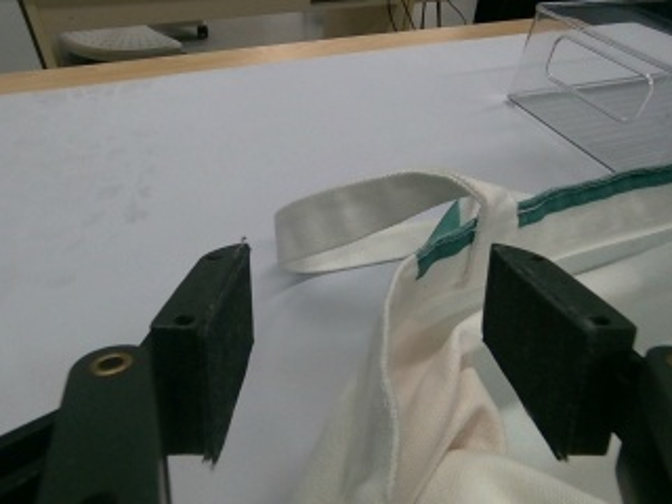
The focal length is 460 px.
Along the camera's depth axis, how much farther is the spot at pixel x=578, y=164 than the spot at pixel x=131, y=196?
Close to 2.6 in.
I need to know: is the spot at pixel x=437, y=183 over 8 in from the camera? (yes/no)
No.
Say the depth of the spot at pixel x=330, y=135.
Looks like 13.1 in.
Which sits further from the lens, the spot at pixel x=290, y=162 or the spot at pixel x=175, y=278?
Looks like the spot at pixel x=290, y=162.
